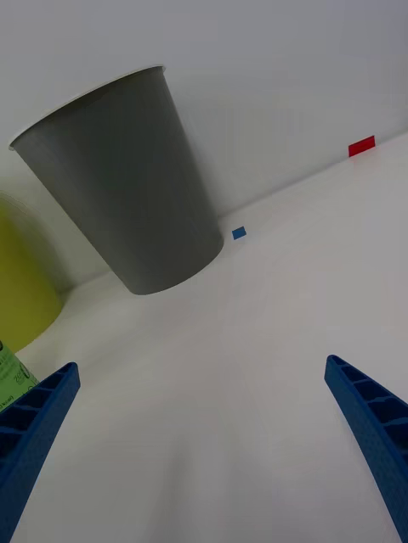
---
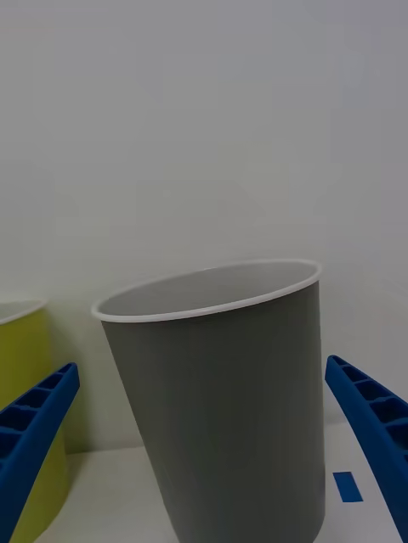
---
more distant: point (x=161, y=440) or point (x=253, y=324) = point (x=161, y=440)
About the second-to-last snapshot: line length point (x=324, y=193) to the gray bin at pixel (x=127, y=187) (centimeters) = 27.5
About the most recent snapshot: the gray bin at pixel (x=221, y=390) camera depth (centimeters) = 23.4
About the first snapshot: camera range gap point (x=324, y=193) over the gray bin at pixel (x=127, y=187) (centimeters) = 10.6
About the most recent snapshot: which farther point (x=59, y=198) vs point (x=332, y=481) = point (x=59, y=198)
